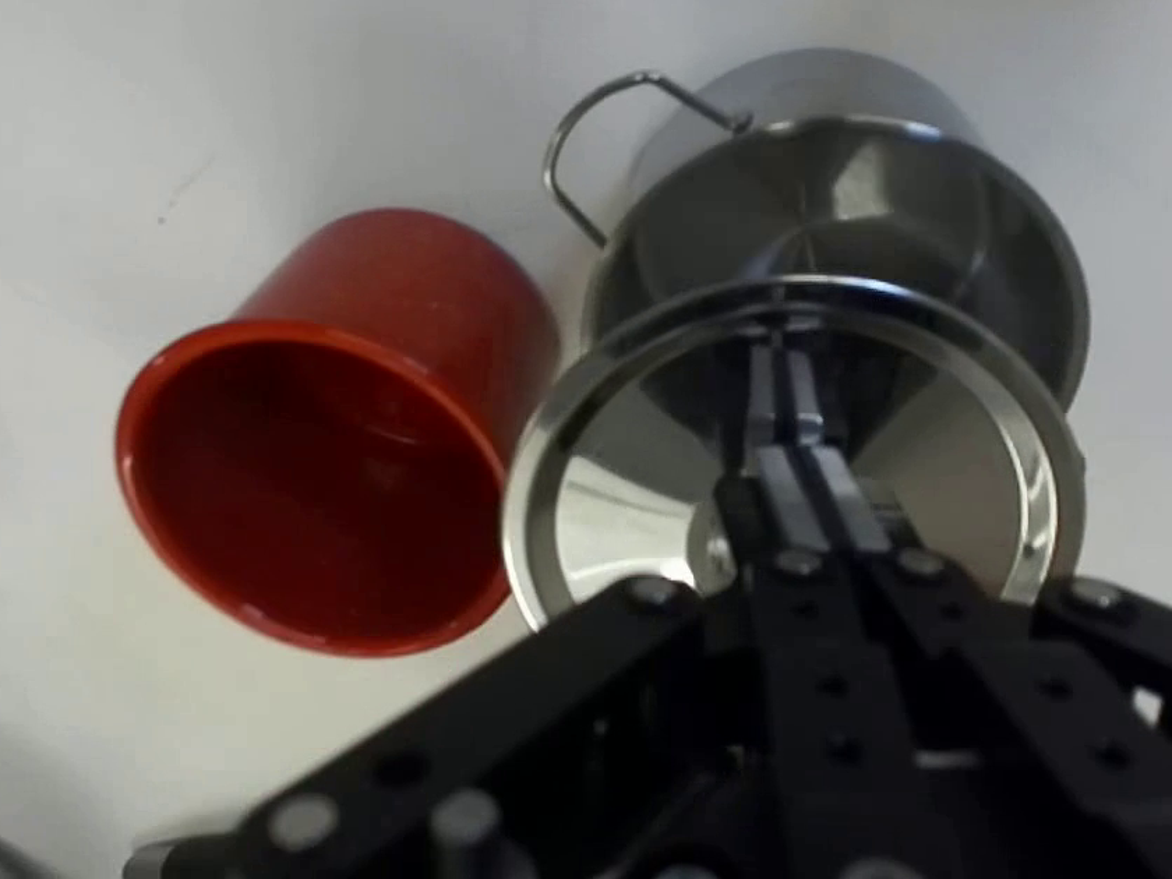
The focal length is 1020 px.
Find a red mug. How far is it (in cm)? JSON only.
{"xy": [321, 420], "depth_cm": 29.9}
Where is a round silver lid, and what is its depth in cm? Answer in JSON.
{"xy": [960, 441], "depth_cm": 18.5}
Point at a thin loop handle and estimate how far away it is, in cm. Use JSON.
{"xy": [638, 78], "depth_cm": 24.5}
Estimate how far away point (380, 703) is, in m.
0.386
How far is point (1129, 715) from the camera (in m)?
0.095
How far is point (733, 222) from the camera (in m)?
0.195
